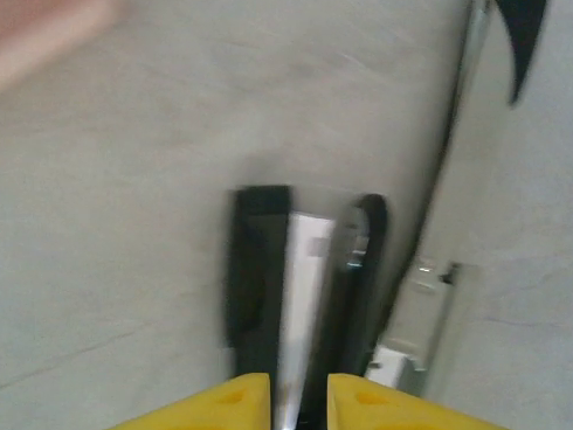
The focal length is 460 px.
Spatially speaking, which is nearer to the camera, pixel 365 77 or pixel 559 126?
pixel 365 77

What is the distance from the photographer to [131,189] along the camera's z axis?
0.620 ft

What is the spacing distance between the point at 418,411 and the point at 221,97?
157 millimetres

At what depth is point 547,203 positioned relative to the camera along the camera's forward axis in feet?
0.800

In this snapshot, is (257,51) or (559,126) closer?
(257,51)

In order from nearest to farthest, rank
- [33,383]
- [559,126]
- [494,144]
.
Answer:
[33,383], [494,144], [559,126]

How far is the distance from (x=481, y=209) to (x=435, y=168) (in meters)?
0.034

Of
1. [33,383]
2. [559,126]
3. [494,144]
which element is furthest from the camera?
[559,126]

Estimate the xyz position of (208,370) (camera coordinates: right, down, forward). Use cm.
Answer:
(-3.4, 6.8, 20.0)

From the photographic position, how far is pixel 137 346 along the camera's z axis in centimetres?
19.2

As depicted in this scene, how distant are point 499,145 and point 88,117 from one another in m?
0.195

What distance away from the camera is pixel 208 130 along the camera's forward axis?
19.6cm

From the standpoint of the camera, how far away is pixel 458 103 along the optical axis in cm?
21.2

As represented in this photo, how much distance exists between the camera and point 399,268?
0.218 meters

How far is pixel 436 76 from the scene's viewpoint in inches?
8.78

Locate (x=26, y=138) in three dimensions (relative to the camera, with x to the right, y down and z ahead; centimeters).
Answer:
(-10.0, -2.9, 17.8)

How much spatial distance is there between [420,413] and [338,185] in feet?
0.486

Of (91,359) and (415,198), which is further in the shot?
(415,198)

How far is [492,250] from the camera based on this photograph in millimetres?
236

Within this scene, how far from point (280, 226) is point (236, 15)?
0.093 meters

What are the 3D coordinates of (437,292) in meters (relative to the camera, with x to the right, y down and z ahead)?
(0.068, 0.035, 0.202)

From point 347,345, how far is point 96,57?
152 mm

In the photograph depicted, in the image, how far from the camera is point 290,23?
203 millimetres
